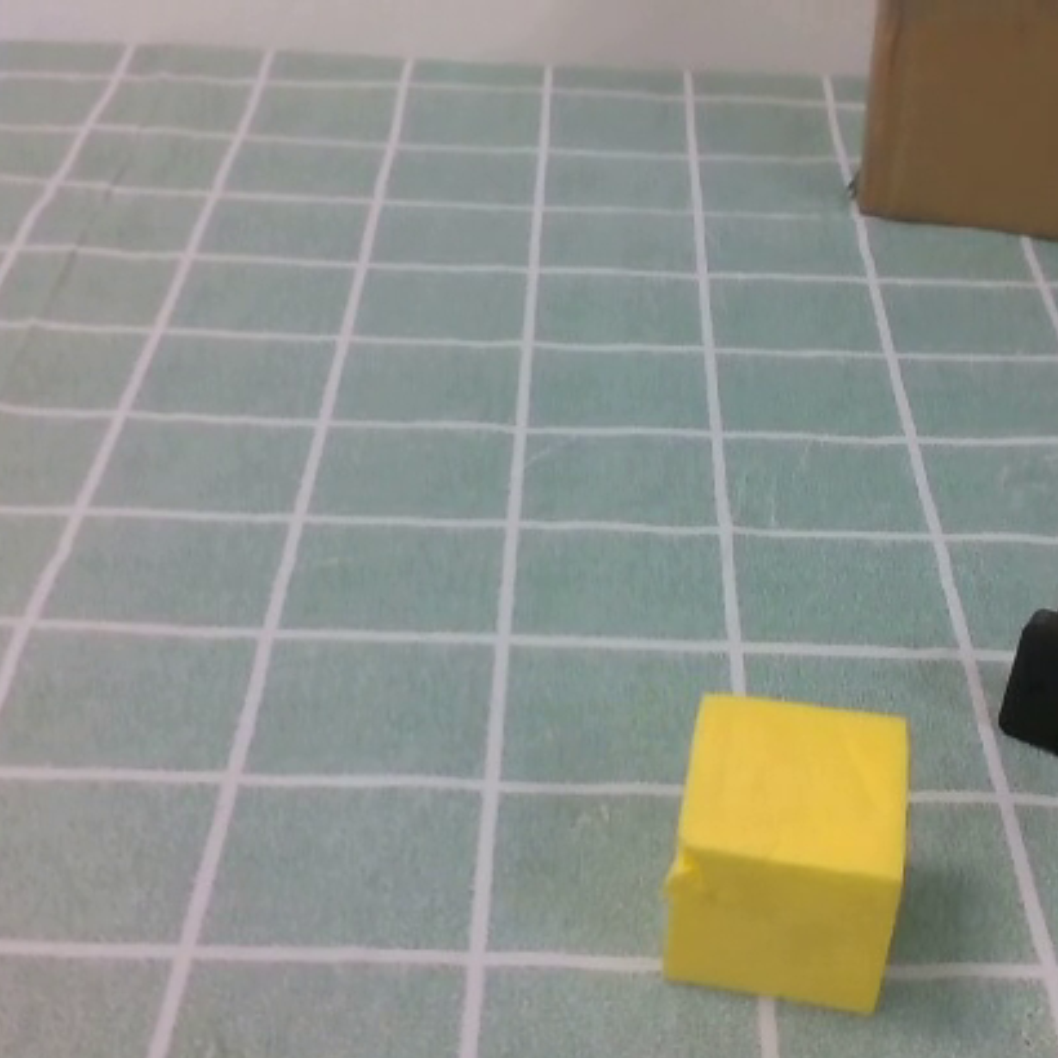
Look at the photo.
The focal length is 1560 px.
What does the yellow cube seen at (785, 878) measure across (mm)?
34 millimeters
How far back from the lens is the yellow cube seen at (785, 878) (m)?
0.239 meters
